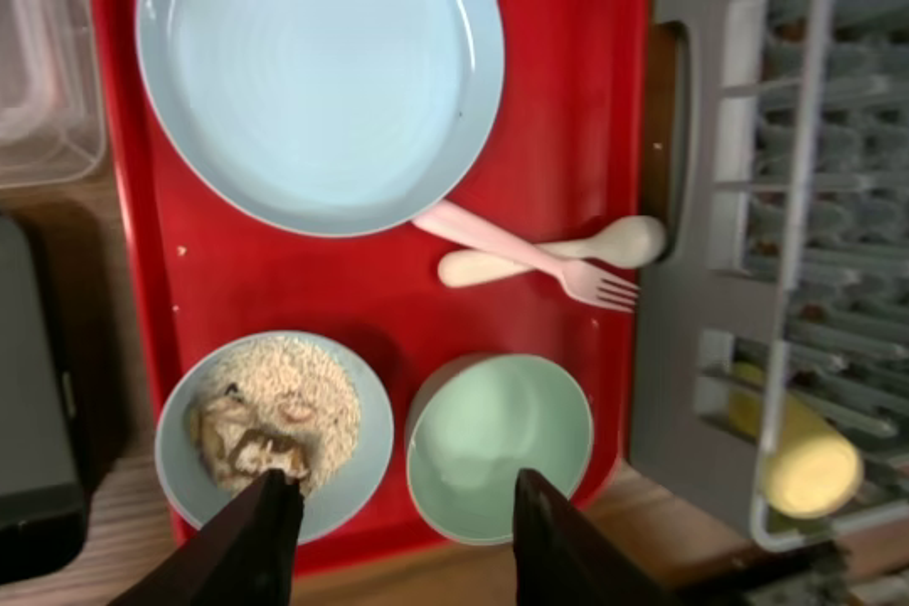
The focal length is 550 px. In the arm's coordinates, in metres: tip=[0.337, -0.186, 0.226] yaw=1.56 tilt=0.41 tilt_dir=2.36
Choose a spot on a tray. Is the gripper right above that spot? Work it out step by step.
Tray: at (234, 278)
Spot straight below the gripper: (289, 298)
Error right in the image ~ -0.029 m
Error up in the image ~ 0.013 m
Image right, in the arm's axes = (cos(yaw), sin(yaw)) = (cos(1.56), sin(1.56)) = (0.011, 1.000)
Image up, in the arm's axes = (-sin(yaw), cos(yaw)) = (-1.000, 0.011)
Move = error right * image right + error up * image up = -0.029 * (0.011, 1.000) + 0.013 * (-1.000, 0.011) = (-0.013, -0.029) m
Target = tip + move = (0.337, -0.186) + (-0.013, -0.029) = (0.324, -0.215) m
Distance to move = sqrt((-0.013)**2 + (-0.029)**2) = 0.032 m
Lined up (within 0.02 m)? 0.032 >= 0.02, so no
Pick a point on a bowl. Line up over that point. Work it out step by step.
Bowl: at (500, 418)
Spot straight below the gripper: (289, 298)
Error right in the image ~ 0.136 m
Error up in the image ~ -0.085 m
Image right, in the arm's axes = (cos(yaw), sin(yaw)) = (cos(1.56), sin(1.56)) = (0.011, 1.000)
Image up, in the arm's axes = (-sin(yaw), cos(yaw)) = (-1.000, 0.011)
Move = error right * image right + error up * image up = 0.136 * (0.011, 1.000) + (-0.085) * (-1.000, 0.011) = (0.086, 0.135) m
Target = tip + move = (0.337, -0.186) + (0.086, 0.135) = (0.423, -0.051) m
Distance to move = sqrt(0.086**2 + 0.135**2) = 0.160 m
Already lined up (within 0.02 m)? 0.160 >= 0.02, so no
